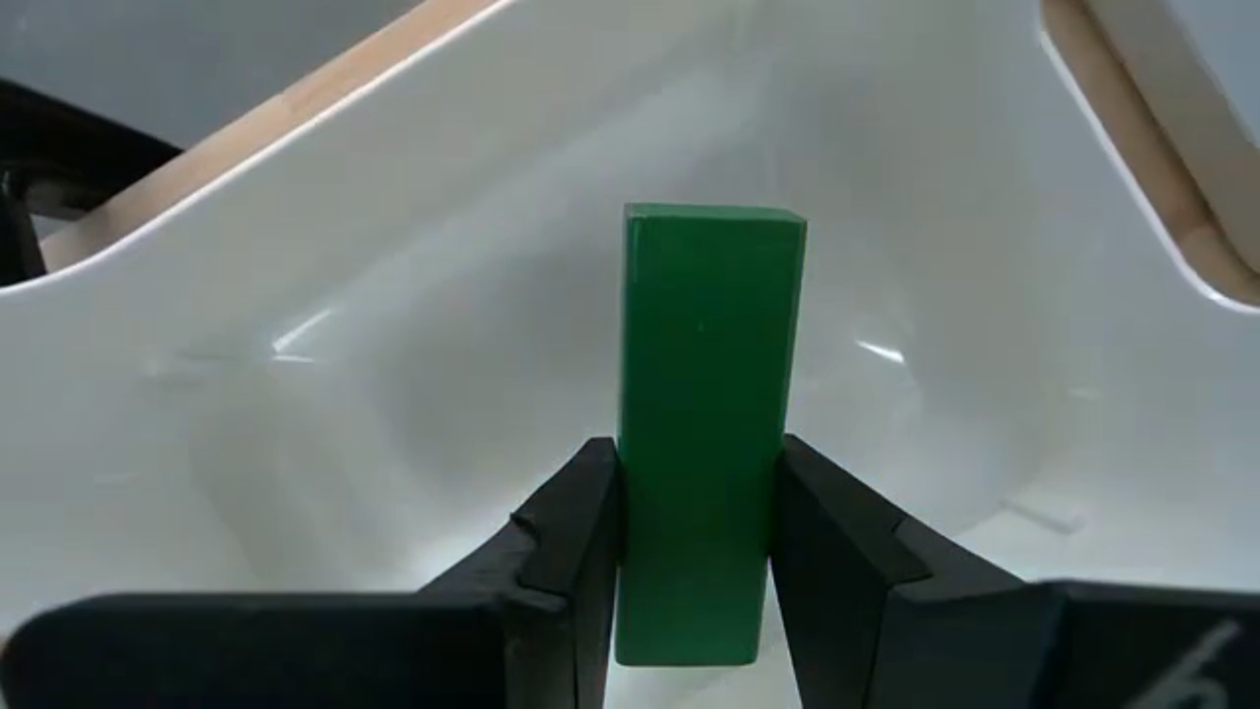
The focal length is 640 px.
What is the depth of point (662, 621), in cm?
9.8
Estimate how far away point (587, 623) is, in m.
0.071
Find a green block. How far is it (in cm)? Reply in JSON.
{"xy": [715, 257], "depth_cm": 8.5}
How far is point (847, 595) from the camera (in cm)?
7.6
